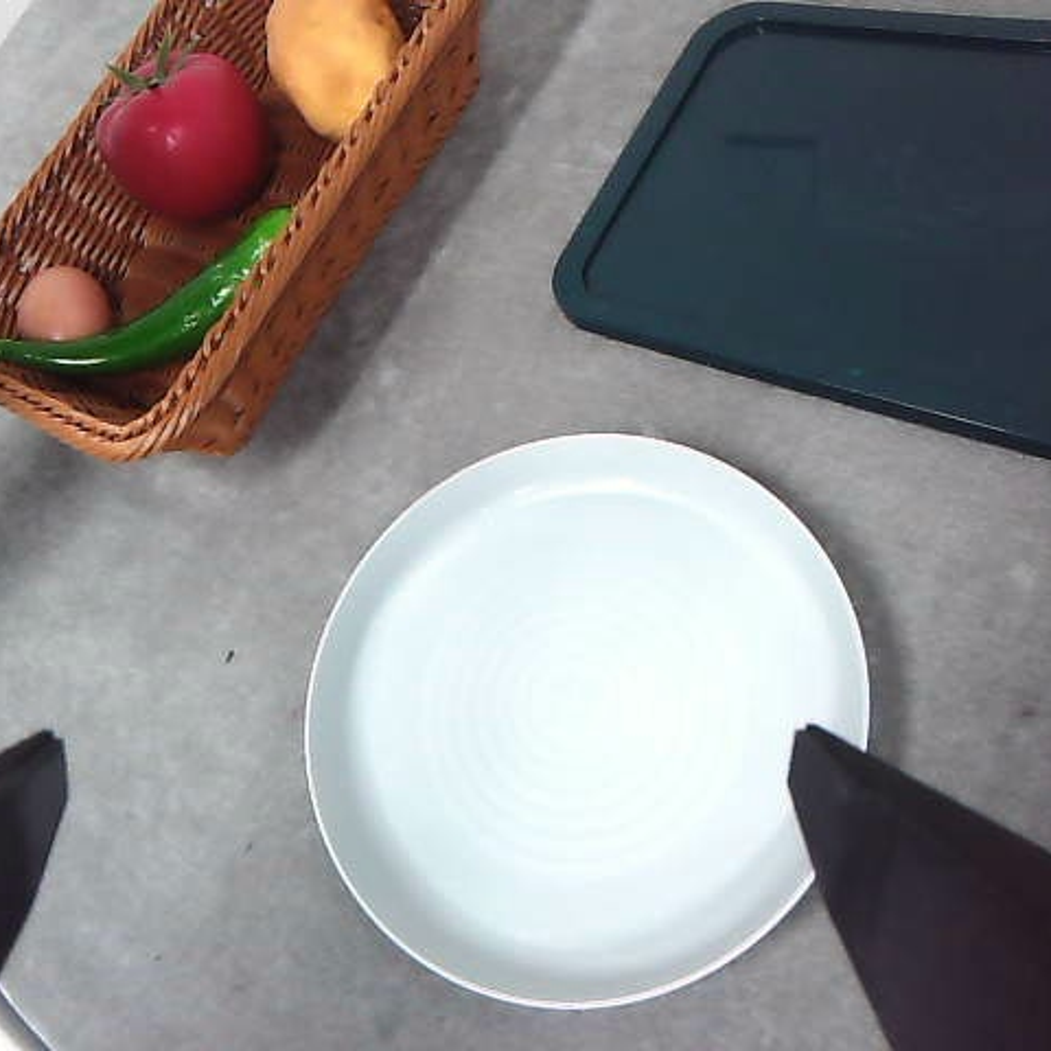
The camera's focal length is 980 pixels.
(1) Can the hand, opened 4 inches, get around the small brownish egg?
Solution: yes
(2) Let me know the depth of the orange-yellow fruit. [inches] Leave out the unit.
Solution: 17.1
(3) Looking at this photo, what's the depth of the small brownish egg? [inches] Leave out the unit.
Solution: 18.8
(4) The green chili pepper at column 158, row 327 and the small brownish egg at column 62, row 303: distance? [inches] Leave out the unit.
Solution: 2.4
